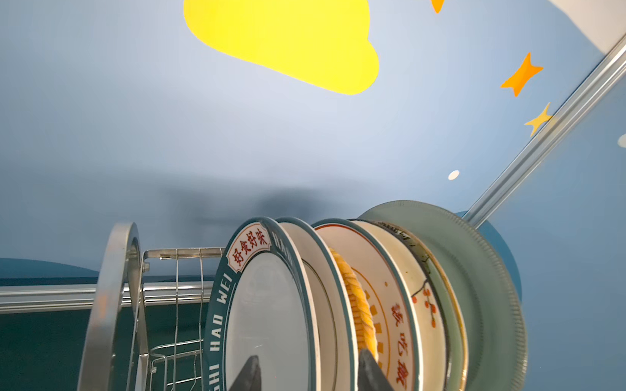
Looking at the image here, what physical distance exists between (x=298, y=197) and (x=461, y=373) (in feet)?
1.141

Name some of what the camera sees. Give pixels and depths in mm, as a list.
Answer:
- lettered plate (264, 320): 202 mm

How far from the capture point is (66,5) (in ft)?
0.782

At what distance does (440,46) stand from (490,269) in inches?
11.92

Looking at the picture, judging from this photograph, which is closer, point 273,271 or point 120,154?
point 273,271

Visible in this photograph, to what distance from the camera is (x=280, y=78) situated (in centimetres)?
33.3

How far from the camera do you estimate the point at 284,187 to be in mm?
445

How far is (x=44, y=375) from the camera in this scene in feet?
1.241

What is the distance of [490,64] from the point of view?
41.7cm

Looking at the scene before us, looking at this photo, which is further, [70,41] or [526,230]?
[526,230]

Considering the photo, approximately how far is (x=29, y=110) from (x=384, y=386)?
405mm

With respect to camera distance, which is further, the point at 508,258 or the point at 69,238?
the point at 508,258

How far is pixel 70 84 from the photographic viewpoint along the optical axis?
273 millimetres

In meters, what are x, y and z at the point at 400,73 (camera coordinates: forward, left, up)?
(0.379, -0.124, 0.159)

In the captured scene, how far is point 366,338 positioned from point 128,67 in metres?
0.336

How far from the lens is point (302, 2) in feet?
0.957

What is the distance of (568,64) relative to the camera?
1.534ft

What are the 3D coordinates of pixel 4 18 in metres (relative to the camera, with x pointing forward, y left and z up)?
(0.231, 0.269, 0.145)
